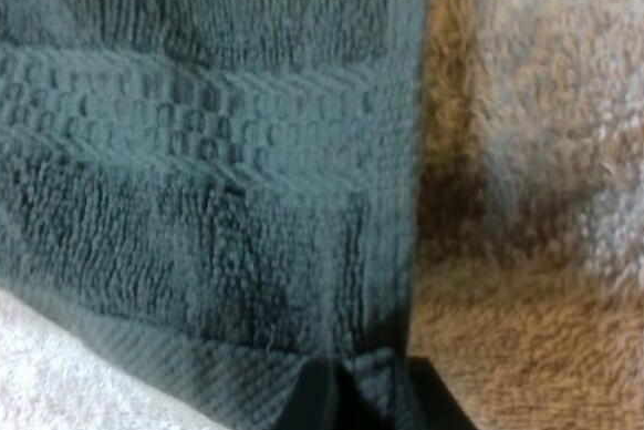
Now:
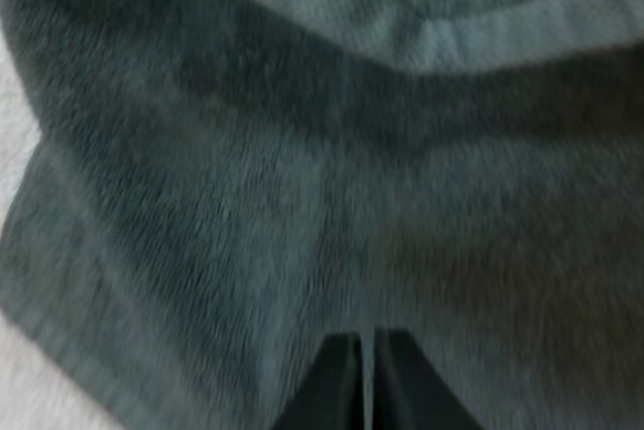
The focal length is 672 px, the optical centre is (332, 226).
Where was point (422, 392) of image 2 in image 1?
on the gripper
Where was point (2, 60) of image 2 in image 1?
out of view
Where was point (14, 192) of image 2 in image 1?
out of view
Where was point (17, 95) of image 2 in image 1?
out of view
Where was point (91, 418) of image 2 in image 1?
out of view
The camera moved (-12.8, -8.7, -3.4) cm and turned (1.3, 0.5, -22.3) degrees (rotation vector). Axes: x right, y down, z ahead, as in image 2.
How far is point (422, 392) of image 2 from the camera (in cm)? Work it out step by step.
Same point in image 1: it moves with the camera, so can't triangulate
Estimated depth ≈ 9.3 cm
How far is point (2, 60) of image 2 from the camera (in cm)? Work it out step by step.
Same point in image 1: out of view, so can't triangulate
Estimated depth ≈ 31.0 cm
